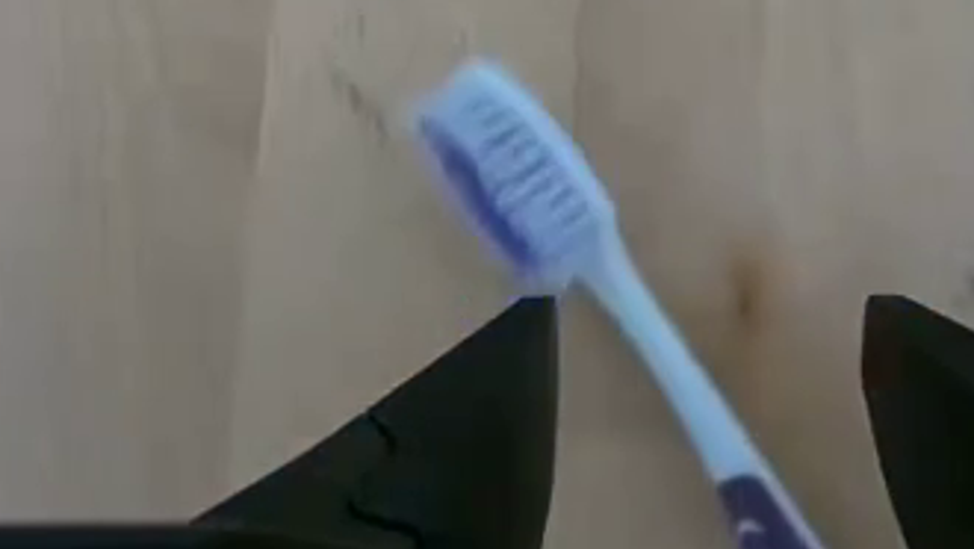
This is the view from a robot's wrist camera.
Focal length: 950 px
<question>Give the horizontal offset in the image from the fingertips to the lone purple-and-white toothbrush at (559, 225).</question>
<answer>0.7 inches left</answer>
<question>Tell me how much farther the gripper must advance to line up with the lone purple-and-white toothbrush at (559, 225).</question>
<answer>Approximately 1.1 inches</answer>
